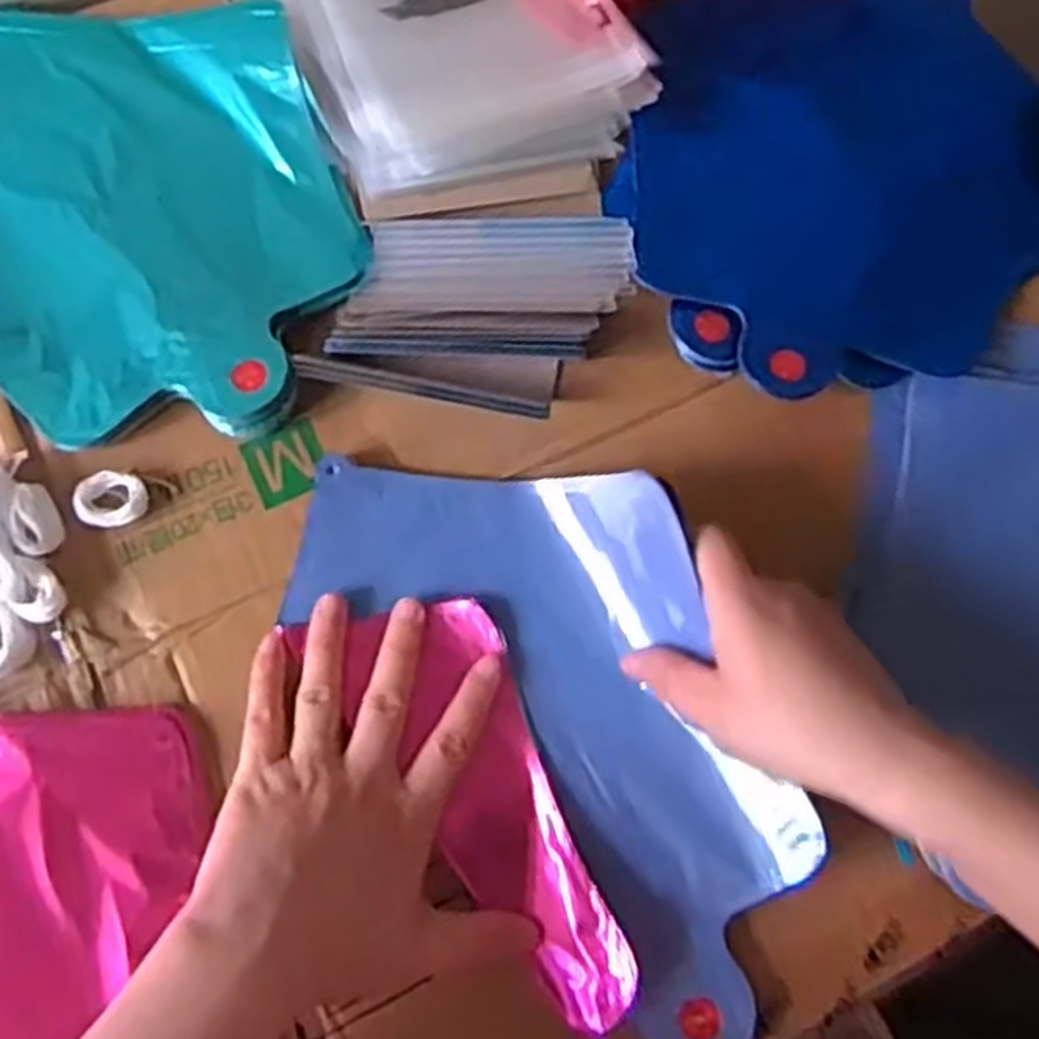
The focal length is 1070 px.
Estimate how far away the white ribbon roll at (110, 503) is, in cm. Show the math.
Edge pixels: (71, 499), (150, 499)
Actual size: about 3.4 cm
Apparent size = 150 - 71 = 79 px
Distance from the camera = focal length * actual size / apparent size = 1070 * 3.4 / 79 = 46.1 cm
